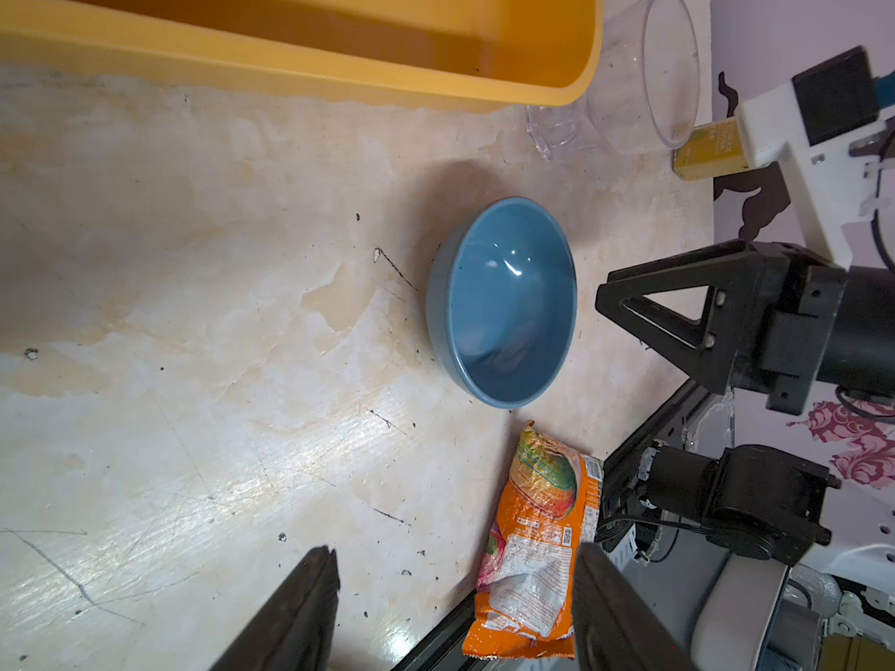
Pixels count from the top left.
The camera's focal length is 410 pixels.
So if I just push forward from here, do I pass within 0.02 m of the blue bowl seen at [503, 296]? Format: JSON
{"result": false}
